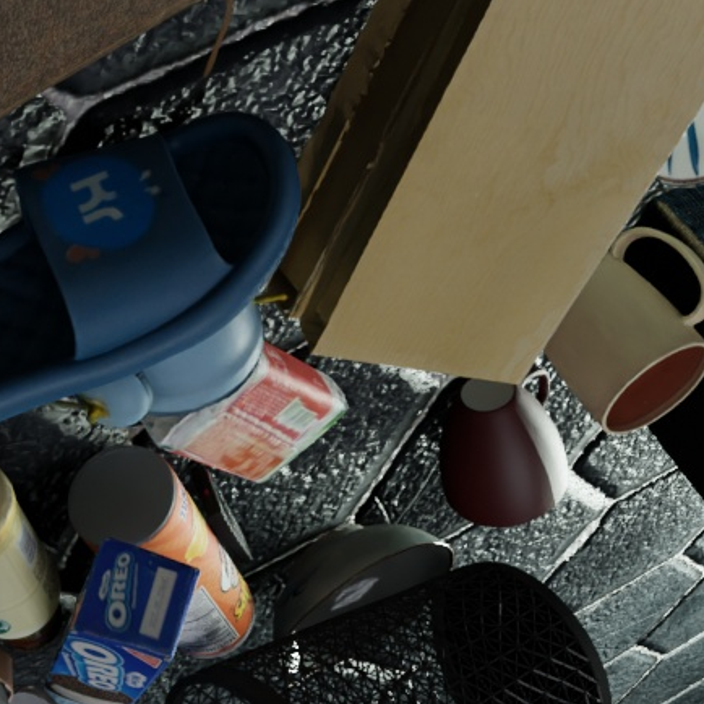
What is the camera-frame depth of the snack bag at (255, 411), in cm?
83.6
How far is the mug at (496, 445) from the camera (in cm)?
100.9
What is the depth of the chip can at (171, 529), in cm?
90.2
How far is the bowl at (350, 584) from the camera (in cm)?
108.7
